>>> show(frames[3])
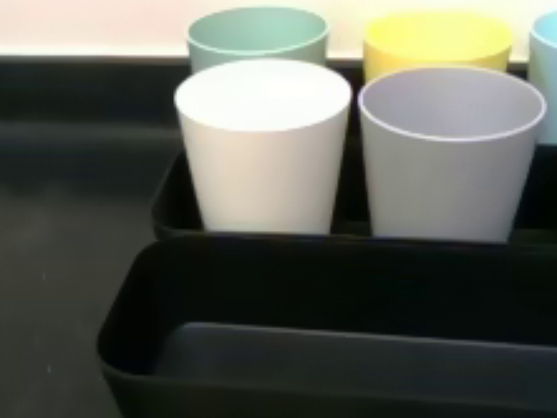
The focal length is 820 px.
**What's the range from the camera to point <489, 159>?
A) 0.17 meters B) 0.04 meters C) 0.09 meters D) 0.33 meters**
D

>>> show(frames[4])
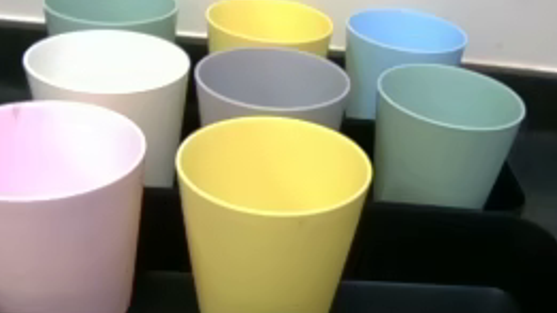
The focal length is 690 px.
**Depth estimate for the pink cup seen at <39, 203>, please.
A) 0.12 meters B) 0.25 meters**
B

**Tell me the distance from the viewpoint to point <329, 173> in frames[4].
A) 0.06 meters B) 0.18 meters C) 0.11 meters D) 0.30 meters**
D

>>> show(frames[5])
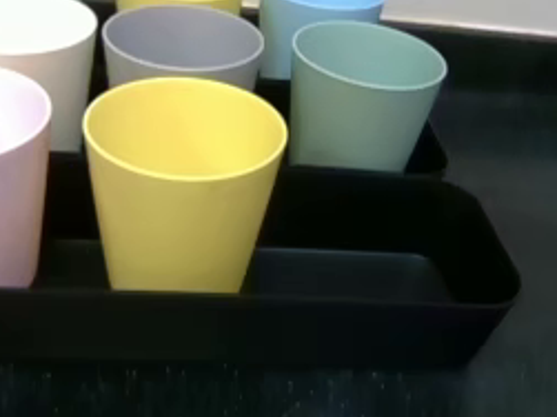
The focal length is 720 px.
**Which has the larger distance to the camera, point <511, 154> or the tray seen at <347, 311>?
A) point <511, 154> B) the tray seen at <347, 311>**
A

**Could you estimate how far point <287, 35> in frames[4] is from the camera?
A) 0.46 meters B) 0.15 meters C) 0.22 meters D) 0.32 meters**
A

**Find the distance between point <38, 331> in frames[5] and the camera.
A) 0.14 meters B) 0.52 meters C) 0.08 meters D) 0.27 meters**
D

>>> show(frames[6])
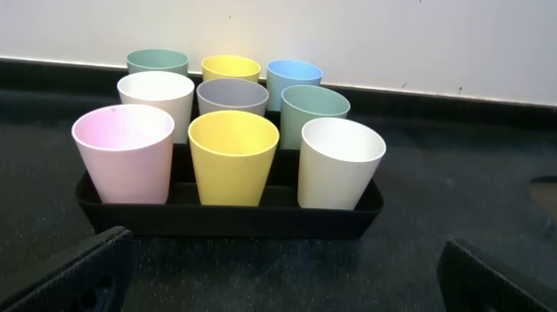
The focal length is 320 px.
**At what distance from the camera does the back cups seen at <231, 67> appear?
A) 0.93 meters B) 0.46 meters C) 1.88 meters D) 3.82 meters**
B

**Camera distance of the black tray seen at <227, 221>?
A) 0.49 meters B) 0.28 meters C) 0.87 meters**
B

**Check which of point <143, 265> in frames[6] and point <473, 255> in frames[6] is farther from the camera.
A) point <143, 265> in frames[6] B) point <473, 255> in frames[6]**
A

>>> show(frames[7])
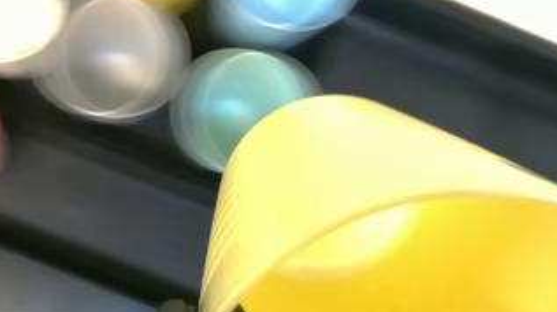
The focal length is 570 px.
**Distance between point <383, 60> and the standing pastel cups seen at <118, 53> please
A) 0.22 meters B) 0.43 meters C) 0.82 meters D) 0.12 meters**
A

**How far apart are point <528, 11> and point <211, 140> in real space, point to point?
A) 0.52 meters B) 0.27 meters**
B

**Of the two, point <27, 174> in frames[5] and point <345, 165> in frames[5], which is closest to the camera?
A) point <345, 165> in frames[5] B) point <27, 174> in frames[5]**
B

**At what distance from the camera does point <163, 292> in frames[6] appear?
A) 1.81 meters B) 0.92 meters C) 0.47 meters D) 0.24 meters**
D

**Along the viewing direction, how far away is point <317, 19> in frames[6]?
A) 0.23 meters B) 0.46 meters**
B

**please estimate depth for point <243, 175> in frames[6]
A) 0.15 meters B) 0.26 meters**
B

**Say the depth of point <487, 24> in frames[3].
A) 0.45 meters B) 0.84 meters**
A

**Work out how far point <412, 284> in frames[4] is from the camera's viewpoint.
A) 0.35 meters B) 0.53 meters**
A

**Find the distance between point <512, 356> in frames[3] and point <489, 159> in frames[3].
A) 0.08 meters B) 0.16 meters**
A

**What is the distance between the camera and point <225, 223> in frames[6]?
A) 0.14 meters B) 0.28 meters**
B

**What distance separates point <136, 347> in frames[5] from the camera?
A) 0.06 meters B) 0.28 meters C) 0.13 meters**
B

